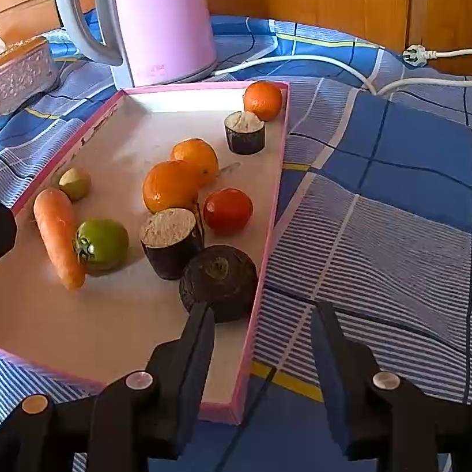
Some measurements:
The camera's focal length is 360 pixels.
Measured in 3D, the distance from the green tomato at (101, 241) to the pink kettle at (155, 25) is 28.0 cm.
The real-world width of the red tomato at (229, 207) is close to 3.0 cm.
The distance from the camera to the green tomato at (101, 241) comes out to 19.0 cm.
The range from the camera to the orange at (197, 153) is 24.6 cm.
